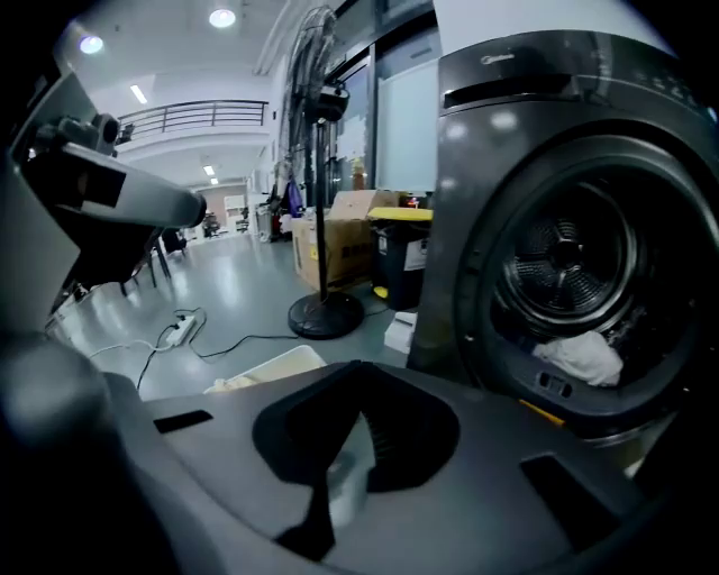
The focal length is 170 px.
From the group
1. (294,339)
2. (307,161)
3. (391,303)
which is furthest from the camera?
(307,161)

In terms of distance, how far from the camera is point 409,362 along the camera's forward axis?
1.284 ft

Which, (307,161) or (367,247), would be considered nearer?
(367,247)

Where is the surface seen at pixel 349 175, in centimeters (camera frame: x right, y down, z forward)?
(-15.3, -132.5, 196.1)

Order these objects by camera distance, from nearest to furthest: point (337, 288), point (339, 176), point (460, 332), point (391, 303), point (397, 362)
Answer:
point (460, 332)
point (397, 362)
point (391, 303)
point (337, 288)
point (339, 176)

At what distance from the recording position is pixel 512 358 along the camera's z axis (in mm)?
223

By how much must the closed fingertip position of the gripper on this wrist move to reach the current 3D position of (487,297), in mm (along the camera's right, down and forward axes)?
(197, -27, 117)

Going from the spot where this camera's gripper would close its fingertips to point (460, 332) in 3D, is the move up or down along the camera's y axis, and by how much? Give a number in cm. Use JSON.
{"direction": "down", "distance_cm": 4.0}

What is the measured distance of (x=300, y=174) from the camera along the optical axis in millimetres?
2819

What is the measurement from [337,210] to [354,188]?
0.29 metres

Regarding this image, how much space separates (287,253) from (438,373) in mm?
2290

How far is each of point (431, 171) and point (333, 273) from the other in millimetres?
1154

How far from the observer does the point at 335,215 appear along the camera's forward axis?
1391 millimetres

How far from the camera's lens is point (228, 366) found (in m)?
0.55

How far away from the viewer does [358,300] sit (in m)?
1.06

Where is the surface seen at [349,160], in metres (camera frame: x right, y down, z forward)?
(-0.151, -1.502, 1.869)

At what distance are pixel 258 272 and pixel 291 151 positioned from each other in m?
3.45

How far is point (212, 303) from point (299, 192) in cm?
250.8

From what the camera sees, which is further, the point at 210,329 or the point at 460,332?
the point at 210,329

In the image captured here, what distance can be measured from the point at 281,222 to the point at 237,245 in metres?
0.97

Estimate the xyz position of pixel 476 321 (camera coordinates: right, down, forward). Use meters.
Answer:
(0.188, 0.068, 0.244)

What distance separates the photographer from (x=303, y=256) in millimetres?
1214

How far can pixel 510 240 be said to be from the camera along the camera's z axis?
0.593 ft

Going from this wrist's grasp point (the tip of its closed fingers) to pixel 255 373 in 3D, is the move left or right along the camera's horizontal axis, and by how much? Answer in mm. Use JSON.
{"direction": "left", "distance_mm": 315}

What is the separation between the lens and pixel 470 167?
7.30 inches

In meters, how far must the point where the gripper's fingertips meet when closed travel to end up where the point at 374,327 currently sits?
0.77
